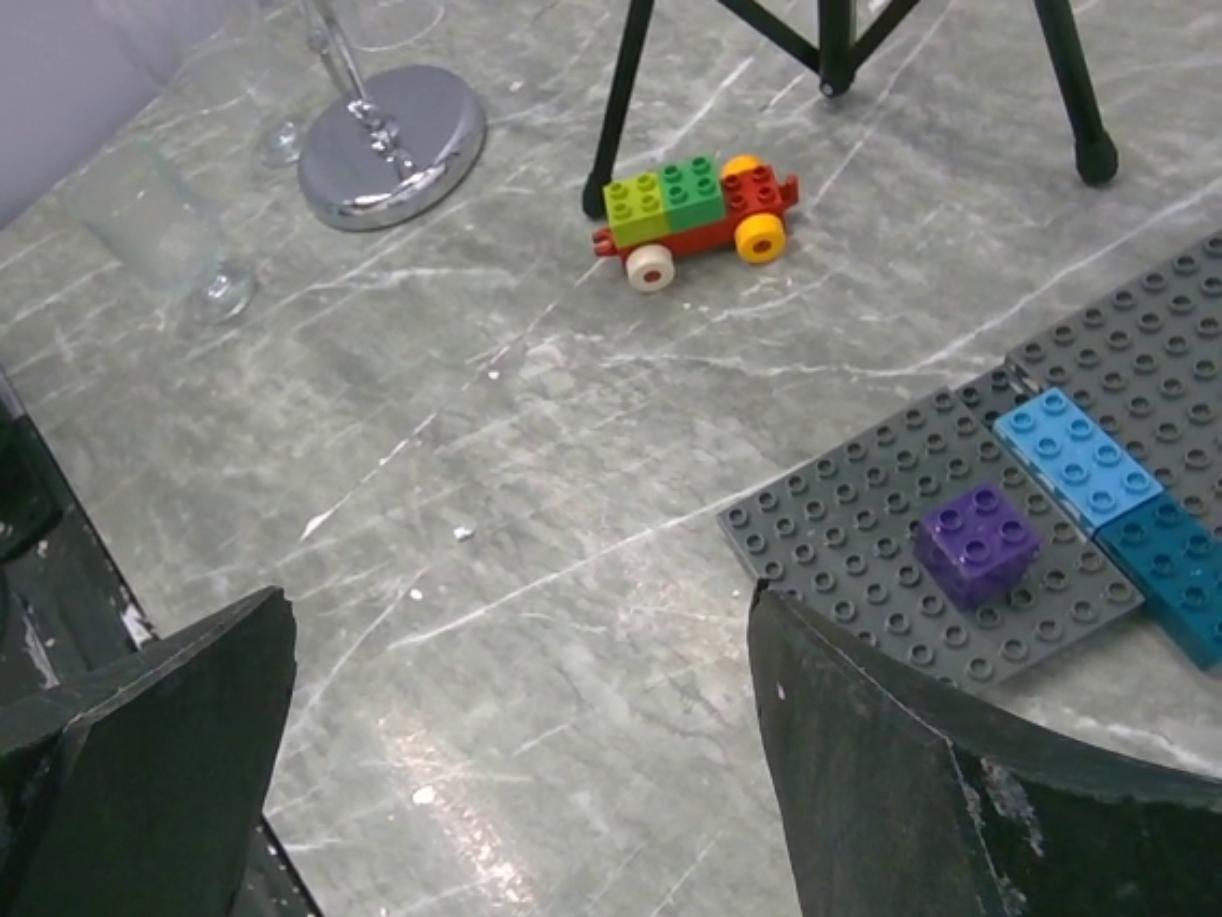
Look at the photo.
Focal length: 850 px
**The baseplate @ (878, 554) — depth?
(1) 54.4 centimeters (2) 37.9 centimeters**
2

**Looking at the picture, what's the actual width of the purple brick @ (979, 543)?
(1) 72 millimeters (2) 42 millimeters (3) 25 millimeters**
2

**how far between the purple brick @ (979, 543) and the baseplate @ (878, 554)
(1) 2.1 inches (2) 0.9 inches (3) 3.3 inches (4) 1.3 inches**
1

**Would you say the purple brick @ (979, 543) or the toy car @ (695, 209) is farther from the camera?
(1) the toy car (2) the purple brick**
1

